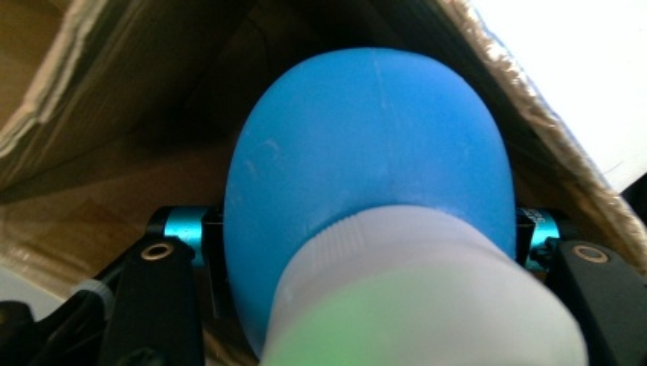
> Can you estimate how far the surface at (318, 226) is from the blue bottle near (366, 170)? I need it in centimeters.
Around 1.7 cm.
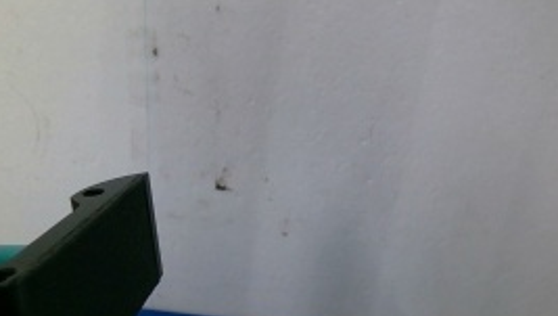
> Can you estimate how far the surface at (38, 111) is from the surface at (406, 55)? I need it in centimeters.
Around 19.6 cm.
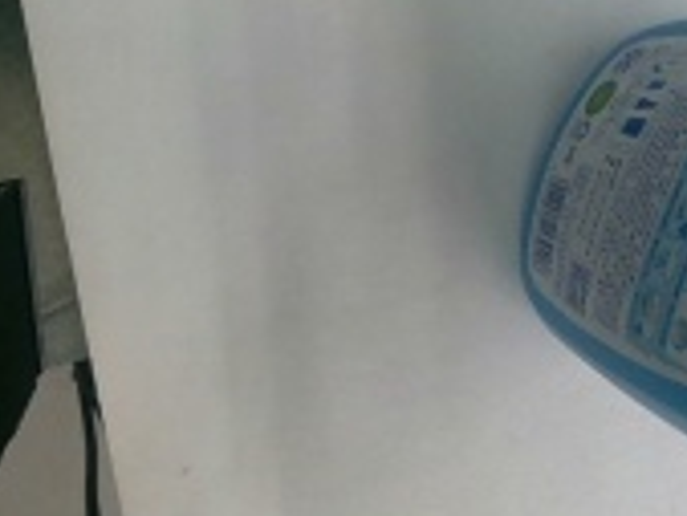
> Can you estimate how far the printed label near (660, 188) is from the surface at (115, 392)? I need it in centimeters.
Around 15.1 cm.
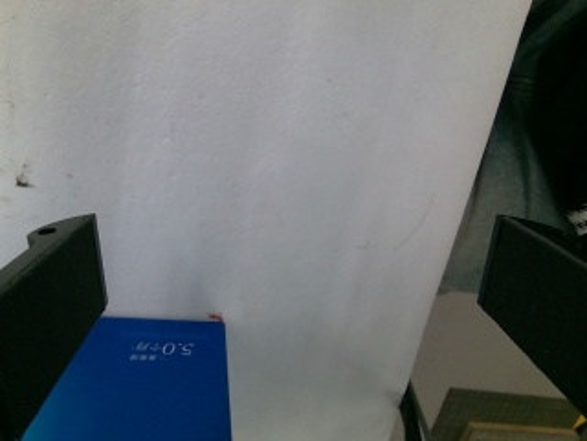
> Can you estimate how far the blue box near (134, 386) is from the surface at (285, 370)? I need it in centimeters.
Around 11.7 cm.
